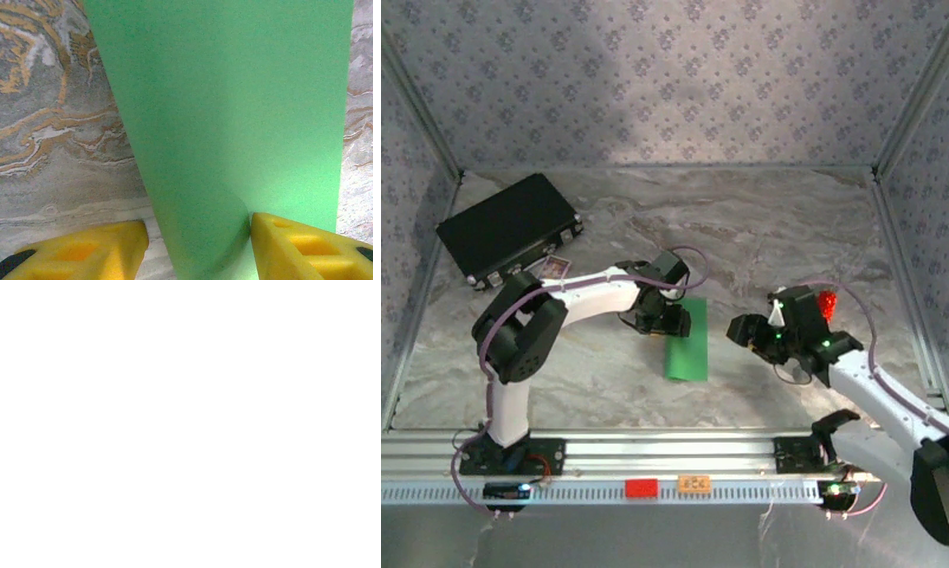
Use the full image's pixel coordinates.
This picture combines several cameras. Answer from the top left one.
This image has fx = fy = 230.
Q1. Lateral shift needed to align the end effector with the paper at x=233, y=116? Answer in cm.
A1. 1.4 centimetres right

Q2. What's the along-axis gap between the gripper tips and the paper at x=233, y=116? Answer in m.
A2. 0.008 metres

